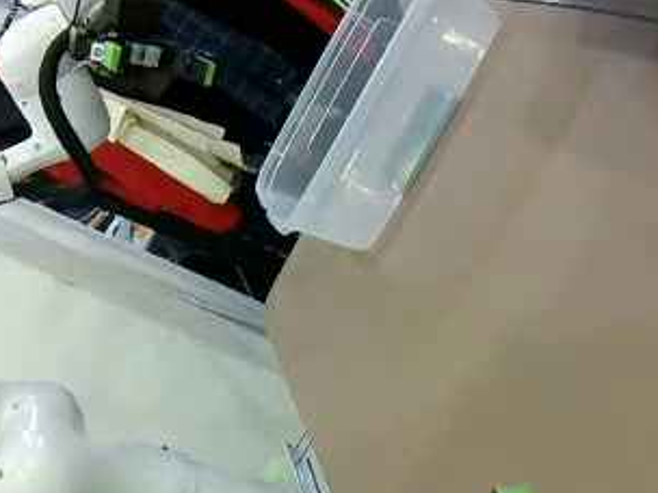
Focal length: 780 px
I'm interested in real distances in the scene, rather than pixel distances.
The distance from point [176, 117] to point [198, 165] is 0.14 m.
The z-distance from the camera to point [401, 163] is 0.79 m.
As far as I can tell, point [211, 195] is 2.06 m from the camera.
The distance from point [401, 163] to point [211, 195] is 1.33 m.
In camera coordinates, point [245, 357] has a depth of 2.07 m.
